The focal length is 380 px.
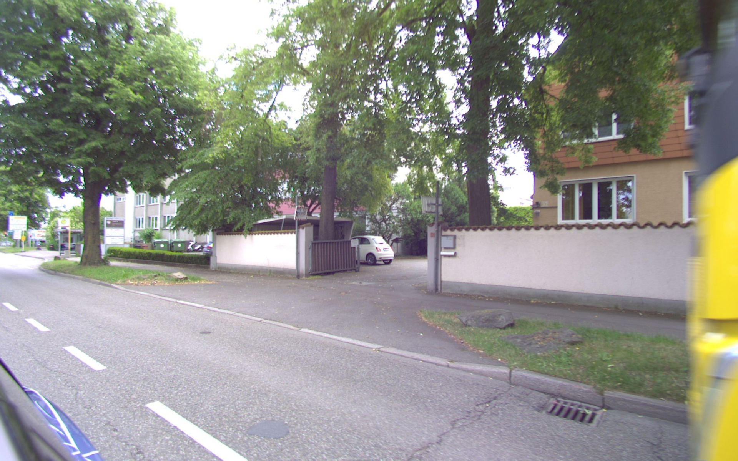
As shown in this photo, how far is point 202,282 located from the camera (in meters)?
13.6

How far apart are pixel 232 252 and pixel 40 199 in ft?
222

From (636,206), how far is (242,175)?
16614 mm

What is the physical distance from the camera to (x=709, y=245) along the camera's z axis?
7.02 m

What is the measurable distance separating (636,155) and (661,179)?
1250 mm

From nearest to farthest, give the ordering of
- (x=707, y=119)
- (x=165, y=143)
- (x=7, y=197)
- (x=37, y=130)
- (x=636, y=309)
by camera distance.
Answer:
(x=636, y=309), (x=707, y=119), (x=37, y=130), (x=165, y=143), (x=7, y=197)

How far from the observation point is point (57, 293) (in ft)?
37.4

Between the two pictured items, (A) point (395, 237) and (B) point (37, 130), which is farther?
(A) point (395, 237)

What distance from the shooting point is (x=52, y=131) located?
1707cm

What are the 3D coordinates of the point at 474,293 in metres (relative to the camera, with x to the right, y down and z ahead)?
(2.87, 1.61, 9.90)

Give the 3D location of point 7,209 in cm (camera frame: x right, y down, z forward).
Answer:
(-5549, -291, 5974)

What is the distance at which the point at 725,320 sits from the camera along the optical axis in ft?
22.0

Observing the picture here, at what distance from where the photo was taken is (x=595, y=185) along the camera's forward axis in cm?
1634

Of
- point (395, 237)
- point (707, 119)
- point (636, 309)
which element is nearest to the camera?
point (636, 309)

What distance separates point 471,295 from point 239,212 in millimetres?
11067

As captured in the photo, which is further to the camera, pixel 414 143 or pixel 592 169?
pixel 592 169

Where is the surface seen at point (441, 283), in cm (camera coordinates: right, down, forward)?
(214, 145, 1046)

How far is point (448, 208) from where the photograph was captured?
30.4 meters

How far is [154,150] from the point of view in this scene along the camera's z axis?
19.2 m

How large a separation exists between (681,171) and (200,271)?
2057 centimetres

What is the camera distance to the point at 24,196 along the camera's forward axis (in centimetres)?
6192

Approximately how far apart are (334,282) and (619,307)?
7.89 metres

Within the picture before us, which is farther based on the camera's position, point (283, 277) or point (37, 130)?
point (37, 130)
